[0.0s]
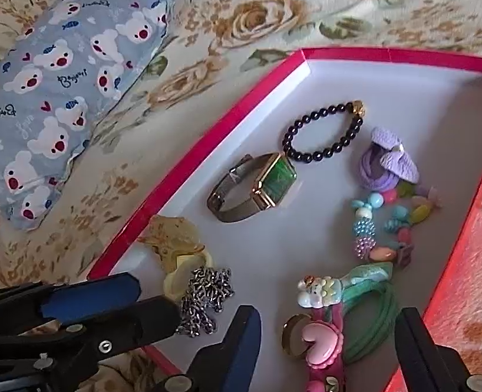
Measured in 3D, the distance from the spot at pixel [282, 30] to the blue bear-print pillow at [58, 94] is 39.2 cm.
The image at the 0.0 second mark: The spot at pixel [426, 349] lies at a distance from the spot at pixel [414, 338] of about 0.6 cm.
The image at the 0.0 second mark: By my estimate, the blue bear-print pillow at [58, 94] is 56.6 cm from the camera.
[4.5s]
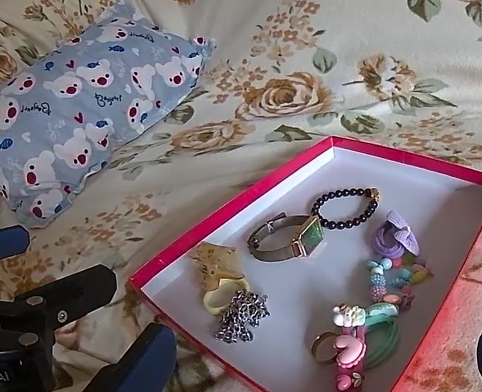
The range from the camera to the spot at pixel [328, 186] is 38.6 cm.
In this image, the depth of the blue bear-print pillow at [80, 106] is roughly 60.8 cm.
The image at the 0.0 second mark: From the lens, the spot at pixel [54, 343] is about 11.4 cm away.
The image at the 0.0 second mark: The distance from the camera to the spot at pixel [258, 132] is 31.9 cm.
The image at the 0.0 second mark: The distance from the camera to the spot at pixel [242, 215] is 24.2 cm.
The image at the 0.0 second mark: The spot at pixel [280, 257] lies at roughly 21.3 cm from the camera.
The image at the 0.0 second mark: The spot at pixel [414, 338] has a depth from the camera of 8.6 cm.
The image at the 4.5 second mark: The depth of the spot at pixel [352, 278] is 26.7 cm.
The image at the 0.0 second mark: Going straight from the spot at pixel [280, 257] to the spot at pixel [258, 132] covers 14.2 cm.
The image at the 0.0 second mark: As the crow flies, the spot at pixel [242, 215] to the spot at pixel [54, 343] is 15.2 cm.
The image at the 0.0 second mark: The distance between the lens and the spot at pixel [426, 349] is 8.0 cm.
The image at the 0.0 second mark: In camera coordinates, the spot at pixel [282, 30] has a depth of 50.2 cm.
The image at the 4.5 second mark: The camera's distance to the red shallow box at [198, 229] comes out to 32.6 cm.
